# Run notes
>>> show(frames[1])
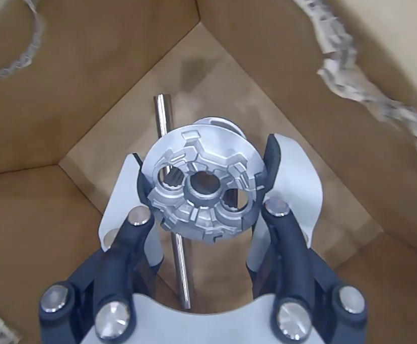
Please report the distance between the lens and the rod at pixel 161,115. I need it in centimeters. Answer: 24.1 cm
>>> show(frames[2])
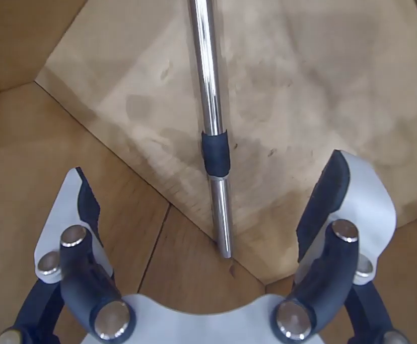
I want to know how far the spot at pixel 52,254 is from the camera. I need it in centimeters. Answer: 8.5 cm
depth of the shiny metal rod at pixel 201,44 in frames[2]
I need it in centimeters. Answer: 13.8 cm
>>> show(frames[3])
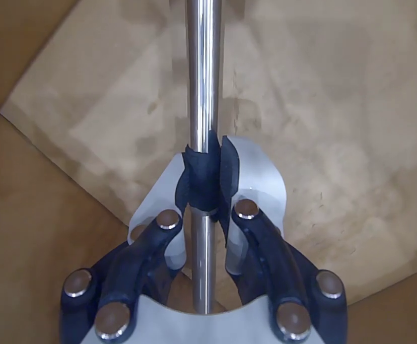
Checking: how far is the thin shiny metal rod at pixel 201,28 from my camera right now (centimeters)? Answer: 8.6 cm
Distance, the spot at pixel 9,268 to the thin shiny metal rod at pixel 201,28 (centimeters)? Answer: 14.8 cm
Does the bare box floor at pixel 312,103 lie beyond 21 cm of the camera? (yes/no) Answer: no
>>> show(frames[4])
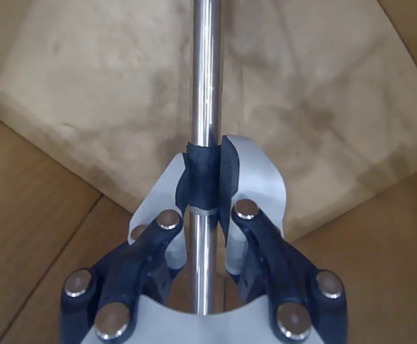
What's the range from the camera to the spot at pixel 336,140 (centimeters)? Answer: 15.8 cm
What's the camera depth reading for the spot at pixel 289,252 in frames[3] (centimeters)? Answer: 7.7 cm
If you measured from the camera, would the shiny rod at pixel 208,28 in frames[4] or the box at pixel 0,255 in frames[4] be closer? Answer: the shiny rod
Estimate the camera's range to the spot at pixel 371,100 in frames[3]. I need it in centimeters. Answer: 13.1 cm
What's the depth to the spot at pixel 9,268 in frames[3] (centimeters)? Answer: 12.8 cm
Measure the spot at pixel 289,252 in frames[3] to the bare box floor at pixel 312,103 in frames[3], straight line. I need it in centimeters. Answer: 9.2 cm
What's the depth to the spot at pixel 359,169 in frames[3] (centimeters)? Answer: 15.2 cm
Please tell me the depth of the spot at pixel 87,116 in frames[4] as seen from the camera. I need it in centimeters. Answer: 16.6 cm
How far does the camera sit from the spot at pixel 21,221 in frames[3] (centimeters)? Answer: 14.4 cm
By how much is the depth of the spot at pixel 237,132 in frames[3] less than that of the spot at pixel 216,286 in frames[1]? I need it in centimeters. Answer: 13.2 cm
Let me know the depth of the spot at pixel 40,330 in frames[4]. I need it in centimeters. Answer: 13.7 cm
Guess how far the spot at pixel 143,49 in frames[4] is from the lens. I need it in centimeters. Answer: 13.7 cm
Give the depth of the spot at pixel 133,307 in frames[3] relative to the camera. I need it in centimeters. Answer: 6.5 cm
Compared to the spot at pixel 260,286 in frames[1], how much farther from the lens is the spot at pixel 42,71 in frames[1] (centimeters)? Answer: 5.6 cm
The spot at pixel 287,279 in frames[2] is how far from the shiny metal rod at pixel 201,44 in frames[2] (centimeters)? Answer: 23.9 cm
